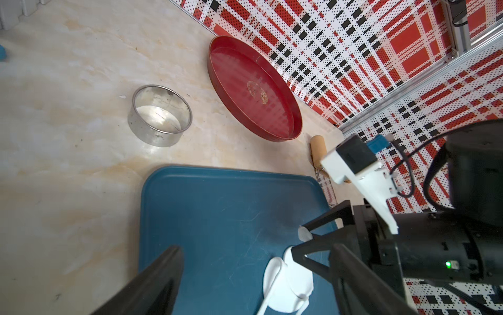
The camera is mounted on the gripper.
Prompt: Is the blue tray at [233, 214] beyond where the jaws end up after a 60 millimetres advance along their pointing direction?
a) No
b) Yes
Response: b

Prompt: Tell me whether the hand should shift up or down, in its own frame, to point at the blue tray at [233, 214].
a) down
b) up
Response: a

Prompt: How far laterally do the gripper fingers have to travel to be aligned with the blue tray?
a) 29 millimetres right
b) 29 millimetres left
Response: b

